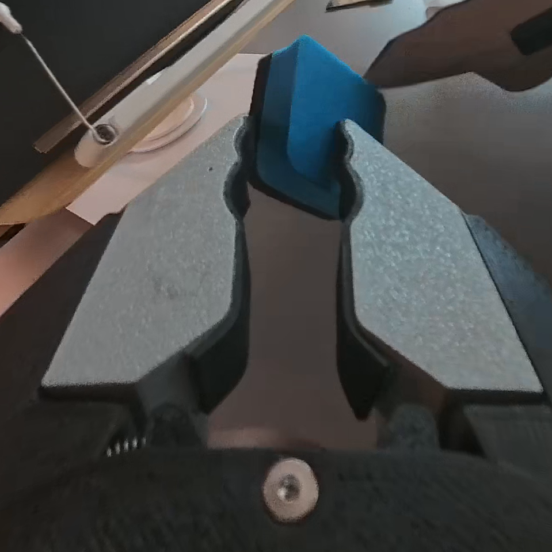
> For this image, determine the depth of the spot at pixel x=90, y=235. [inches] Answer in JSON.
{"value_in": 3.6}
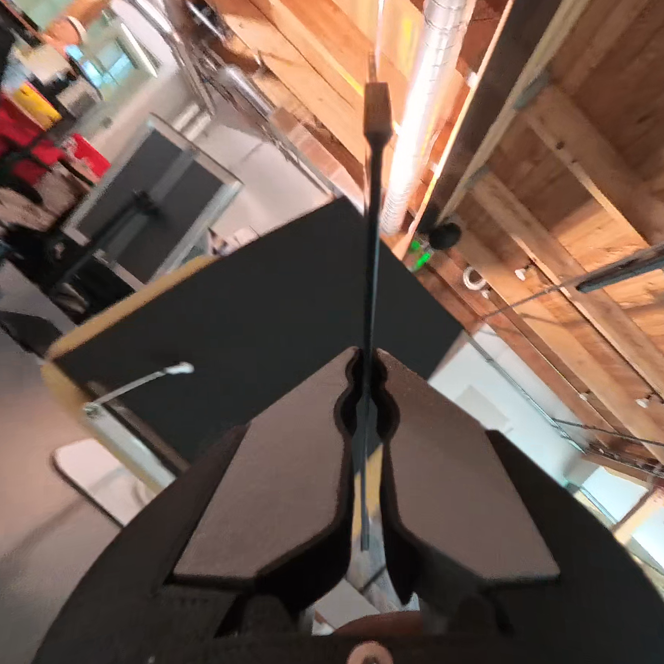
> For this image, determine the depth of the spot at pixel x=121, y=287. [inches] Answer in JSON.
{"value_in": 87.2}
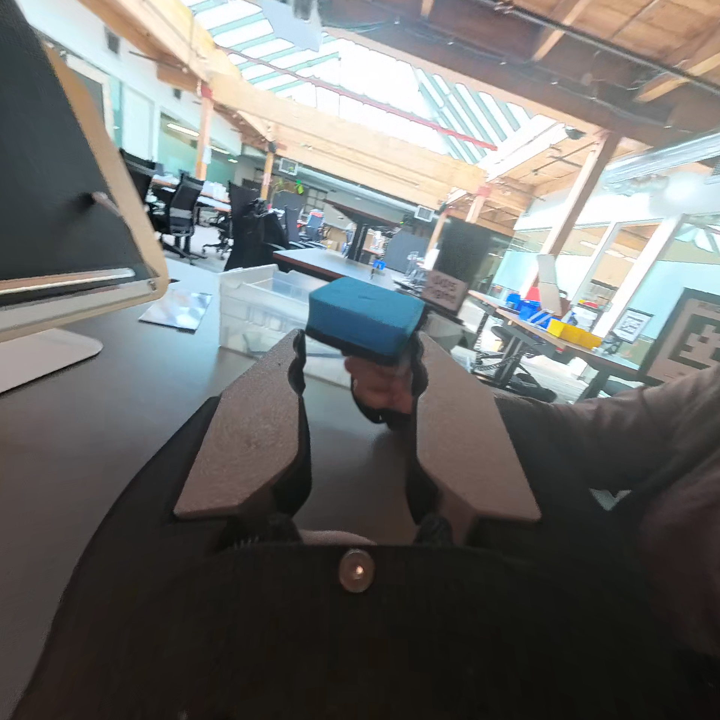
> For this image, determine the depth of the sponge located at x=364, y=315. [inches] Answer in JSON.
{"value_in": 5.3}
